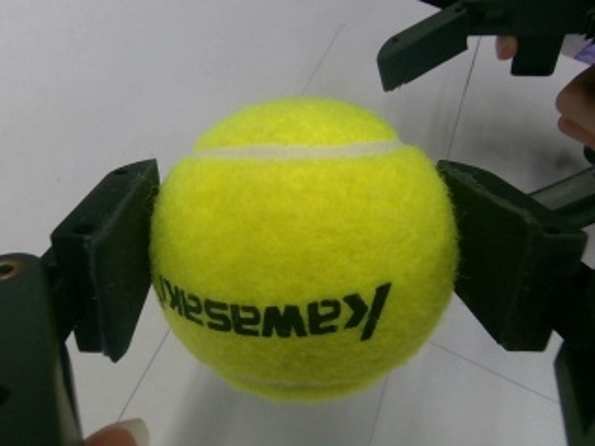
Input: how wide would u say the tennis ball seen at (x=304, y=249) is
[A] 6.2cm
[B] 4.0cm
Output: A
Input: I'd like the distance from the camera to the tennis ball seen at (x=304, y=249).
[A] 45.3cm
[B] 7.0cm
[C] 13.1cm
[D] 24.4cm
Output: B
